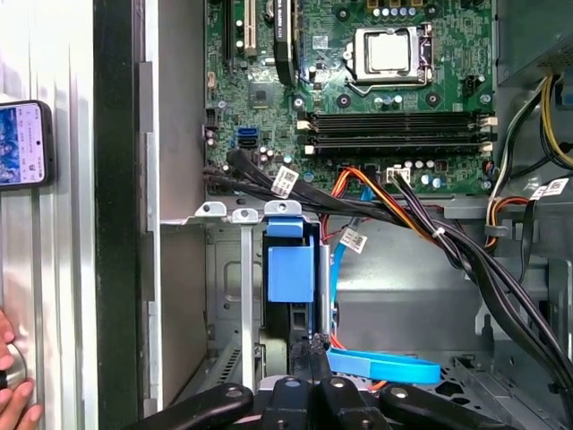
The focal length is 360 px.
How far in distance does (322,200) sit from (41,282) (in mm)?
288

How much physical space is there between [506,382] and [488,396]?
0.043m

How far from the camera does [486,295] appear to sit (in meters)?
0.209

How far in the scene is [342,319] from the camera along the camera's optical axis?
1.051 ft

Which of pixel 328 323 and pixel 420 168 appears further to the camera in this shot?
pixel 420 168

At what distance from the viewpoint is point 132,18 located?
0.497 ft

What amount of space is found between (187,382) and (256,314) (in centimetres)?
11.5

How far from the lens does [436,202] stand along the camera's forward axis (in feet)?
1.002

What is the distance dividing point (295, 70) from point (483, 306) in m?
0.224

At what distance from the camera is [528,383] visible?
25.7cm

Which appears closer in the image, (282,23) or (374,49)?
(282,23)

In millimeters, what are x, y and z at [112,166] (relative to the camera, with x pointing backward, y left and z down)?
(-152, 75, -23)

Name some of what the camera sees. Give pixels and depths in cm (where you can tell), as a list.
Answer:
- flat blue cable (385, 365)
- phone (23, 143): 32.3 cm
- motherboard (358, 107): 30.1 cm

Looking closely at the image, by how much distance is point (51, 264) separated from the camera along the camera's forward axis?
0.337 metres

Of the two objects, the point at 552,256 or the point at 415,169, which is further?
the point at 415,169

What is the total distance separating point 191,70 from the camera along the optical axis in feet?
0.890

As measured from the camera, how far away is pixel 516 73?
0.916ft

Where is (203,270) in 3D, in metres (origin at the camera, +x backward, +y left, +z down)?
(-0.313, 0.073, 0.046)
